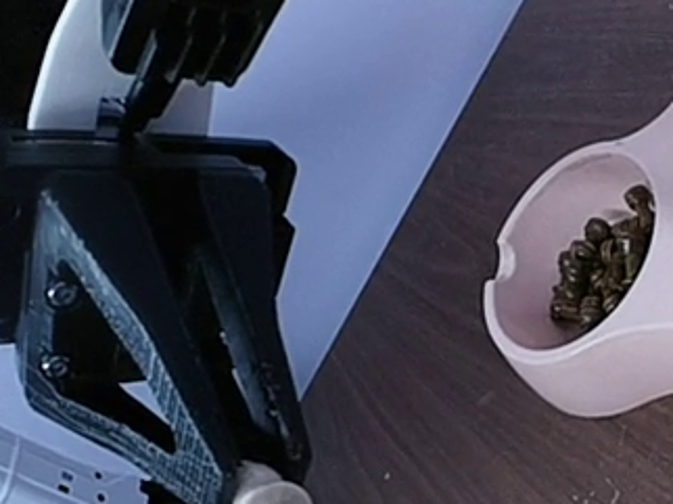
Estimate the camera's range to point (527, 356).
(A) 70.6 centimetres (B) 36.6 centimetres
(B)
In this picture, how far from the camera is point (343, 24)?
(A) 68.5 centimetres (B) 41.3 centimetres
(A)
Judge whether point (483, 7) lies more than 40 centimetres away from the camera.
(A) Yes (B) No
(A)
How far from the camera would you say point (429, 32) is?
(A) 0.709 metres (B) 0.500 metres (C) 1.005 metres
(A)
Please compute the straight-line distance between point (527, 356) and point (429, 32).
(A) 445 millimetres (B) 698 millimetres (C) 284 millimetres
(A)
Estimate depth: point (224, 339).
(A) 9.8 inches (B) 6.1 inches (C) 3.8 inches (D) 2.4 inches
(B)
